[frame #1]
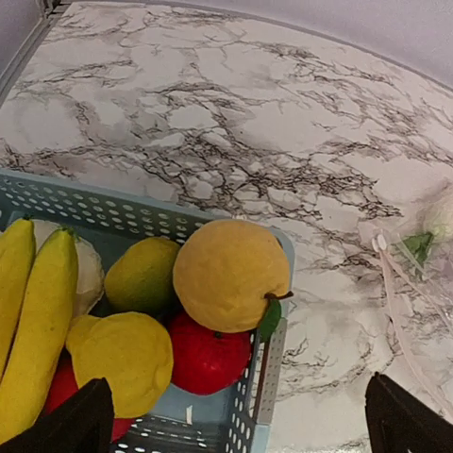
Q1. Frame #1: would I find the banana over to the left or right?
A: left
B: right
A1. A

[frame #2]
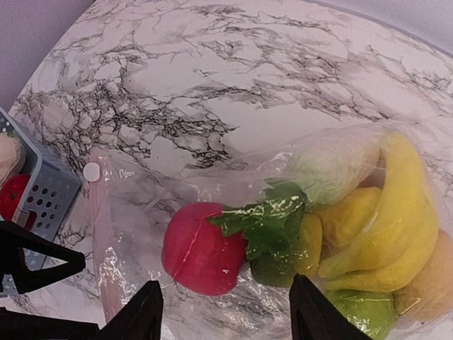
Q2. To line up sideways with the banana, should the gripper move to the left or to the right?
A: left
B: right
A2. B

